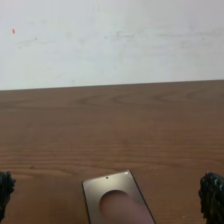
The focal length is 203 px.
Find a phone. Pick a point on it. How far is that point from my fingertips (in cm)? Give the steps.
Where the fingertips would meet: at (104, 184), depth ≈ 9.5 cm
Phone: at (114, 199), depth ≈ 27.4 cm
Forward = object depth − fingertip depth = 27.4 − 9.5 = 17.9 cm
Right of the fingertips ≈ 1.2 cm
Down from the fingertips ≈ 8.4 cm
Distance = √(forward² + right² + down²) = √(17.9² + 1.2² + 8.4²) = 19.8 cm
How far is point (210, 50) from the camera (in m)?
0.59
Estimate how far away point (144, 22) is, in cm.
54.0
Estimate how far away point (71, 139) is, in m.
0.40
